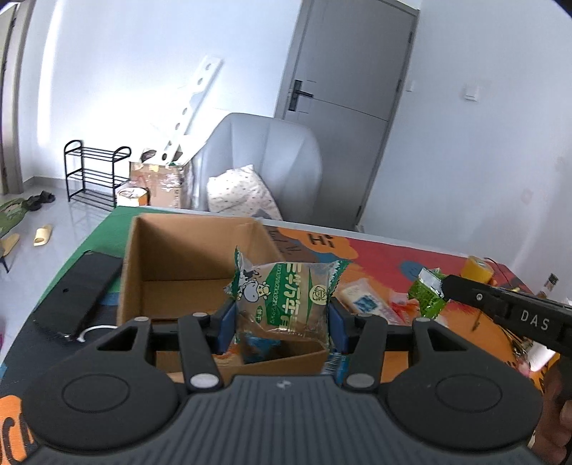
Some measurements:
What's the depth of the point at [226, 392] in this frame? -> ~5.5 centimeters.
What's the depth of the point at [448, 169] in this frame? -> ~114.1 centimeters.
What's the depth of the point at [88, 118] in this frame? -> ~154.8 centimeters.
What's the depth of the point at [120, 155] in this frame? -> ~153.7 centimeters.
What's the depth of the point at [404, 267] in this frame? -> ~51.7 centimeters.
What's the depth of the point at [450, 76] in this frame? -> ~107.2 centimeters.
